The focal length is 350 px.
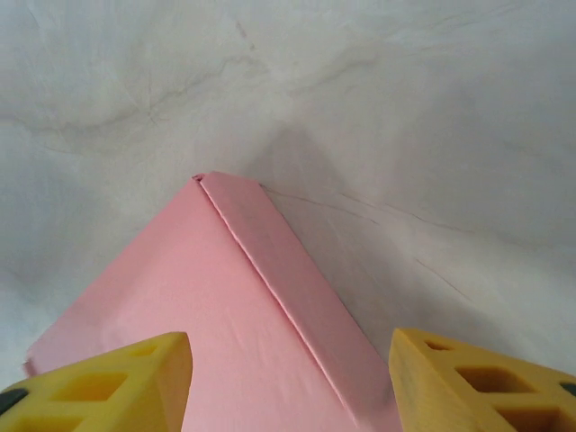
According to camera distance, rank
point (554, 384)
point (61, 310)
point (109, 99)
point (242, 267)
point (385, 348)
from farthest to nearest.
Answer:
1. point (61, 310)
2. point (109, 99)
3. point (385, 348)
4. point (242, 267)
5. point (554, 384)

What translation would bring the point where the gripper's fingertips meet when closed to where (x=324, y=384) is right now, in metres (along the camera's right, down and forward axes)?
(0.012, 0.019, 0.021)

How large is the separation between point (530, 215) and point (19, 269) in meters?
0.310

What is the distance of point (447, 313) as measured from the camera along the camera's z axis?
137mm

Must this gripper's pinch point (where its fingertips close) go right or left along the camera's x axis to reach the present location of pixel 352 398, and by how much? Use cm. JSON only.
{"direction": "right", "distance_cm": 2.1}

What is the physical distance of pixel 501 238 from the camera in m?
0.128

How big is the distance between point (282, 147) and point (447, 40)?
78 mm

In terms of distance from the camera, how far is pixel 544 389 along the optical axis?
0.200 ft

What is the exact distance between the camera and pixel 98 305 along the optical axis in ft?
0.525

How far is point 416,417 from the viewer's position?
77 mm

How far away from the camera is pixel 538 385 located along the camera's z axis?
0.062 meters

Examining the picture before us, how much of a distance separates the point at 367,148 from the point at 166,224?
8.8cm

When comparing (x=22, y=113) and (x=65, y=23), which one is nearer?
(x=65, y=23)

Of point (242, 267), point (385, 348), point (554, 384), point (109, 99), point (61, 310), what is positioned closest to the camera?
point (554, 384)

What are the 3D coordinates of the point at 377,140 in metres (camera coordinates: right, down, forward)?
(0.039, -0.031, 0.145)

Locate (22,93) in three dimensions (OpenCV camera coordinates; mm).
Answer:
(-183, -87, 245)

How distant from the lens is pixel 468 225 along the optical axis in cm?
13.3

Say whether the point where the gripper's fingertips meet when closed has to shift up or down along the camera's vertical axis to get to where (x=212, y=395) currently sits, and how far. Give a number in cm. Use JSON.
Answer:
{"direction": "down", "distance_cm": 3.3}

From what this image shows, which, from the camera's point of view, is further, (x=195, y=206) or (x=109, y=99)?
(x=109, y=99)

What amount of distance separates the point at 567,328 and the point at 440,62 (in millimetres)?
106

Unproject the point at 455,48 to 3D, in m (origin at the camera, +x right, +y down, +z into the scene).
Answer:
(0.065, -0.064, 0.132)

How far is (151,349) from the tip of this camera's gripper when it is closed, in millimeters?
34

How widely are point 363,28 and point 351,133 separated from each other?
4.4cm

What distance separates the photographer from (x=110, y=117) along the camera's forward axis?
0.210 metres

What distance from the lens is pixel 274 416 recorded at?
123 mm

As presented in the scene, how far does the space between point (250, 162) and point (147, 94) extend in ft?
0.257
